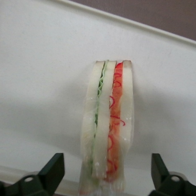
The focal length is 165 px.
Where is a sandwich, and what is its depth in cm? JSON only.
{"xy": [108, 123], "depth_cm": 15.6}
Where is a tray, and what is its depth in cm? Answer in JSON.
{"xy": [35, 63], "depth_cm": 21.2}
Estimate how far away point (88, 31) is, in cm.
20.3
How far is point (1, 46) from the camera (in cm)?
20.6
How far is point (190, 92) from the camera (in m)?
0.226
